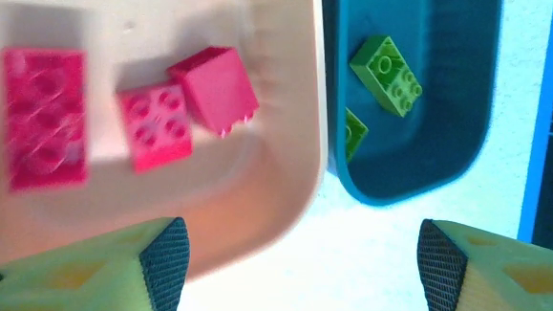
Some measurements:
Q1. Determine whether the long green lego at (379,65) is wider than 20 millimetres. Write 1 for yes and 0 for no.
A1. 1

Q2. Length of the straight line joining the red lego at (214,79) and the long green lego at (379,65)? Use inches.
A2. 5.3 inches.

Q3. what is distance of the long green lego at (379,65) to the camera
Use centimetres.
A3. 28.0 centimetres.

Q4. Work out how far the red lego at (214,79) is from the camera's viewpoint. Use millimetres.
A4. 197 millimetres.

